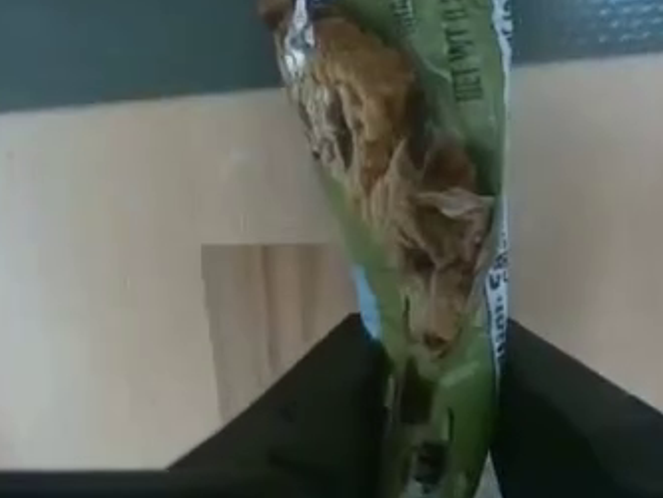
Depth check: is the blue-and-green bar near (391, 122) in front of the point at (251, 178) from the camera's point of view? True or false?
True
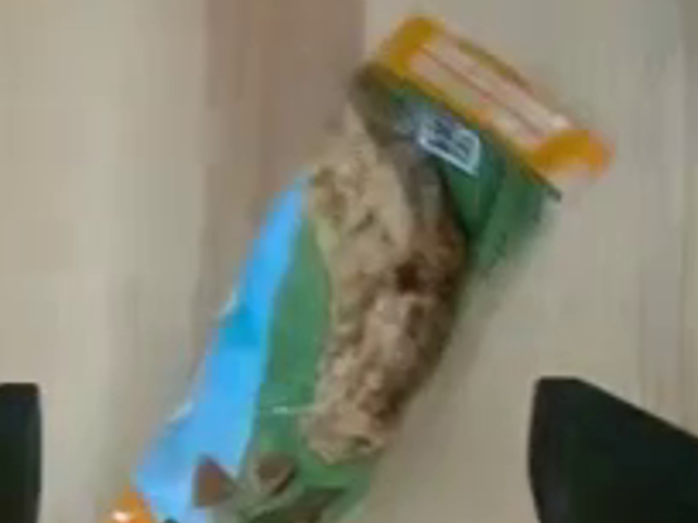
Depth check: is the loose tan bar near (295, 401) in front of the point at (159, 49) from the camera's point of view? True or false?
True
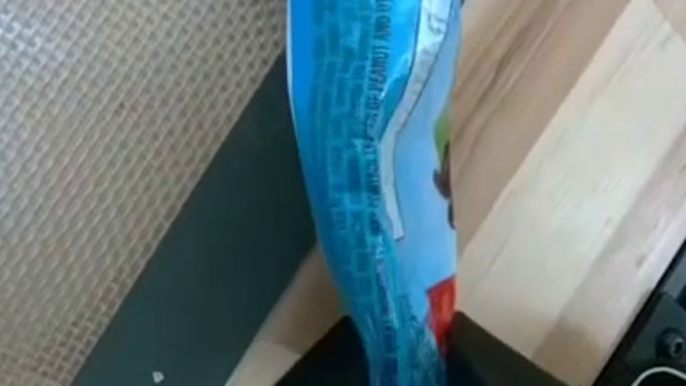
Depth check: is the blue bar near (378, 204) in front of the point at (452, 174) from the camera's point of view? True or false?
True
